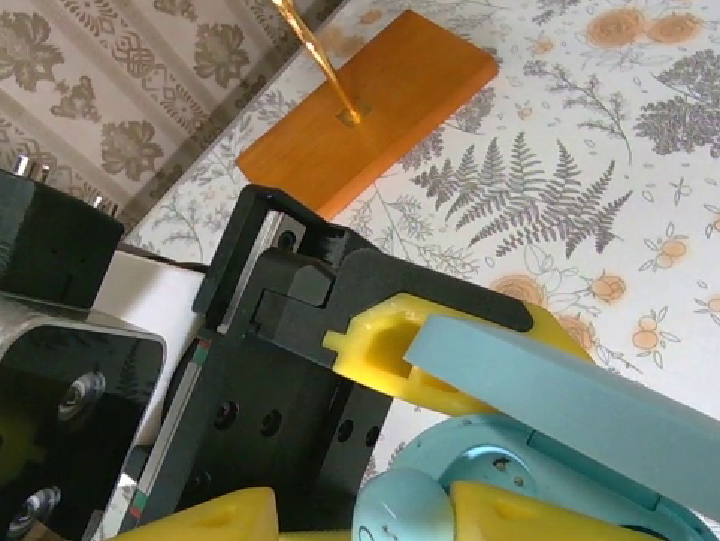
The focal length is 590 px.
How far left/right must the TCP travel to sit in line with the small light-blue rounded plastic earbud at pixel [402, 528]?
0.2in right.

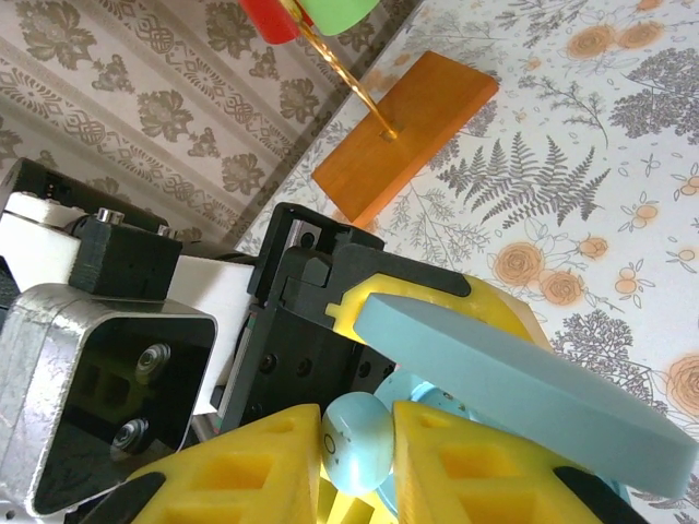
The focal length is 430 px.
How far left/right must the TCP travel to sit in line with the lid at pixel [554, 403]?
1.0in right.

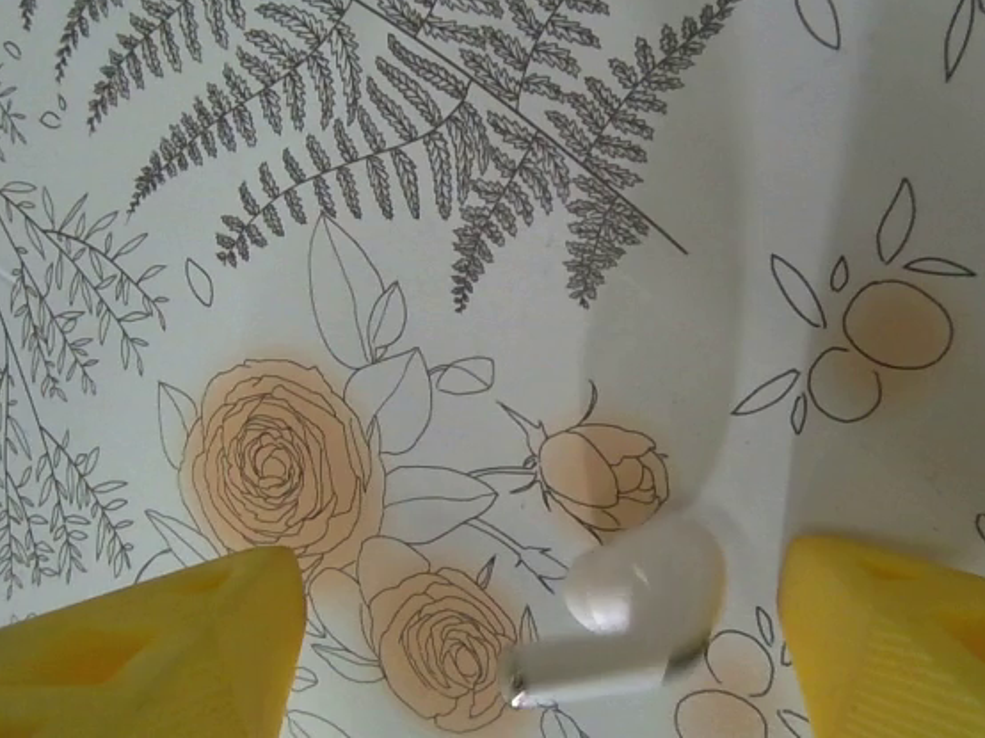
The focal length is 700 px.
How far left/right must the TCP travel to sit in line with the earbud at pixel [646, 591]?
0.6in right.

